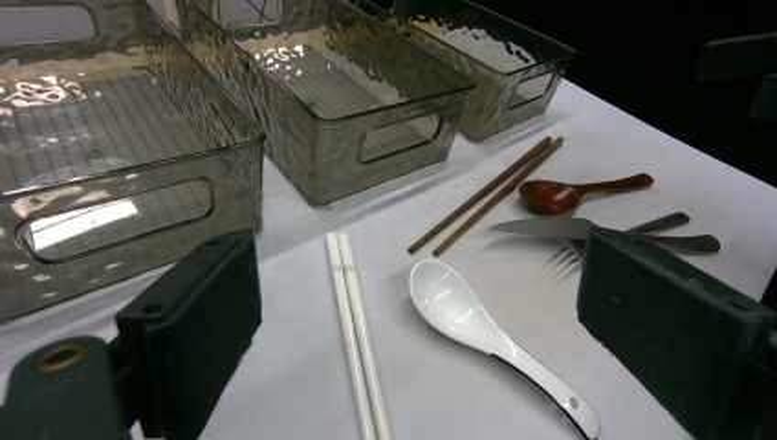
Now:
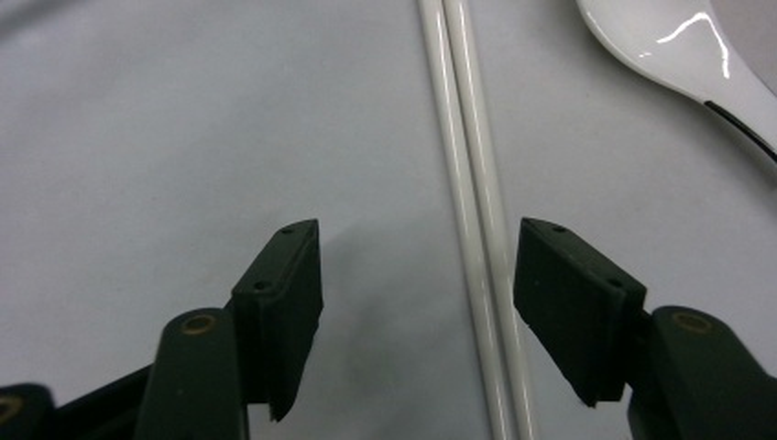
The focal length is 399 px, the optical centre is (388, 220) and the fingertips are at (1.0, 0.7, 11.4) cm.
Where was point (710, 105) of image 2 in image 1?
[494, 355]
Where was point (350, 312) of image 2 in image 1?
out of view
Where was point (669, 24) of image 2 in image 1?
[462, 311]
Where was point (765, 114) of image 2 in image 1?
[523, 360]
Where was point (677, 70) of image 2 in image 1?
[471, 336]
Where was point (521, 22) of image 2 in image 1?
[392, 316]
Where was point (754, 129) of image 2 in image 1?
[520, 368]
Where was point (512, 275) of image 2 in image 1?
out of view
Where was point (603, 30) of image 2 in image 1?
[427, 315]
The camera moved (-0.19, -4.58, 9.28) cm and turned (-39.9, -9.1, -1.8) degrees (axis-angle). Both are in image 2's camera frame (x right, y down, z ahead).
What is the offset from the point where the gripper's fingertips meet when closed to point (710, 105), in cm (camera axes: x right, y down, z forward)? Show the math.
Match in image 1: (494, 355)
Lens distortion: small
With the camera's turn undone = (494, 355) rotated by (39.9, 9.1, 1.8) degrees = (570, 69)
Shift in x = 570 - 710 = -140 px
Pixels from centre = 570 - 388 = 182 px
Depth = (focal length · move right - pixels from centre · move ahead) / shift = (399 · (-0.19) - 182 · 9.28) / (-140) = (-75.81 - 1688.96) / (-140) = -1764.77 / (-140) = 12.6 cm
Right of the camera = (x - centre x) · depth / focal length = (710 - 388) · 12.6 / 399 = 10.2 cm
Down from the camera = (y - centre y) · depth / focal length = (105 - 220) · 12.6 / 399 = -3.6 cm
Offset = (right, down, depth) - fingertips = (10.2, -3.6, 12.6) - (1.0, 0.7, 11.4) = (9.2, -4.3, 1.2) cm
Would the fingertips close on that exact spot? no
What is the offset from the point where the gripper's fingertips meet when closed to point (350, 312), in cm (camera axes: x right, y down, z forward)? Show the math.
Match in image 1: out of view, so can't triangulate
Estimated depth ≈ 11.9 cm
Right of the camera = (x - centre x) · depth / focal length = (350 - 388) · 11.9 / 399 = -1.1 cm
Down from the camera = (y - centre y) · depth / focal length = (312 - 220) · 11.9 / 399 = 2.7 cm
Offset = (right, down, depth) - fingertips = (-1.1, 2.7, 11.9) - (1.0, 0.7, 11.4) = (-2.1, 2.0, 0.5) cm
Would the fingertips close on that exact spot? no
